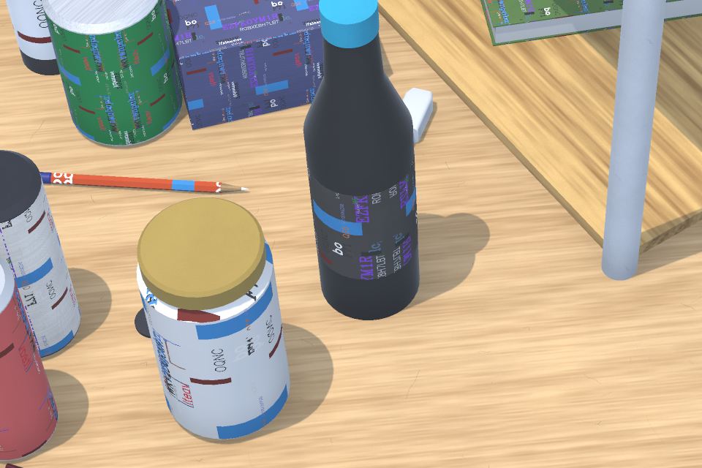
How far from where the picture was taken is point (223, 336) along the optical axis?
3.136 ft

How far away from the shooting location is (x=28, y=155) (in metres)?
1.18

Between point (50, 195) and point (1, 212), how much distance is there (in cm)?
18.3

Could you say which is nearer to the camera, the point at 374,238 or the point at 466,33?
the point at 374,238

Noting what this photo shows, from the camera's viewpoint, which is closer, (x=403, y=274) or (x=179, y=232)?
(x=179, y=232)

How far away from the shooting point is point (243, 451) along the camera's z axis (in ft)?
3.39

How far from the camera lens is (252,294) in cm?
95.1

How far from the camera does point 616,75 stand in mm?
1186

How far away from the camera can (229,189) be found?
114.9 centimetres

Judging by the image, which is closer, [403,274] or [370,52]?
[370,52]

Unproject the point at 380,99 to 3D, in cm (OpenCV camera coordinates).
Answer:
(1.6, -7.1, 96.2)

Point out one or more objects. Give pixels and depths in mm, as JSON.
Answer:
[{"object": "box", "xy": [245, 56], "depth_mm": 1149}, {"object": "jar", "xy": [213, 316], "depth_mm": 944}]

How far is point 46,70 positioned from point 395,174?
0.33 meters

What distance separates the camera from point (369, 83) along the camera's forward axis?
95.1cm

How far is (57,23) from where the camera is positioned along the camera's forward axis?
1106 mm

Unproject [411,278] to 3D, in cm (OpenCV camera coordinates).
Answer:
(3.6, 2.7, 107.6)

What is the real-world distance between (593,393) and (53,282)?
0.31 m

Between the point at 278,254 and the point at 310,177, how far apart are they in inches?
4.68
